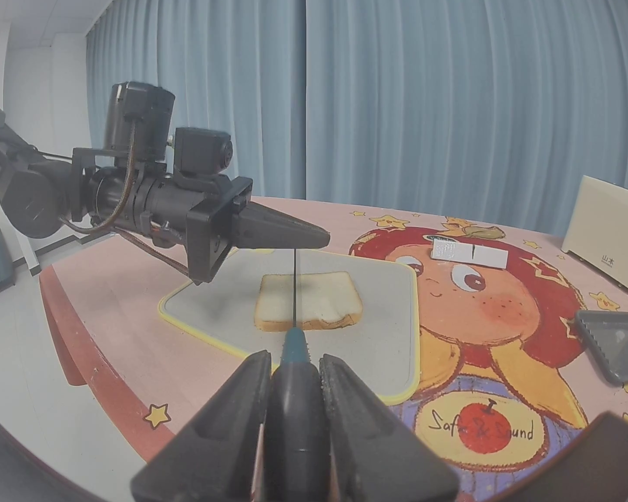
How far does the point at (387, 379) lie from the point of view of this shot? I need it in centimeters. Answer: Around 14.8 centimeters.
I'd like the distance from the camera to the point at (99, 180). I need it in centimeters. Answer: Around 13.3 centimeters.
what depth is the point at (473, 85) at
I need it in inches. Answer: Around 26.9 inches.
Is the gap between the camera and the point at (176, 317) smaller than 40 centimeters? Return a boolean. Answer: True
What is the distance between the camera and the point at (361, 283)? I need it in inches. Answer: Around 10.2 inches.
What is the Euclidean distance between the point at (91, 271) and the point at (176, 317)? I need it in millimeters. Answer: Around 226 millimeters.
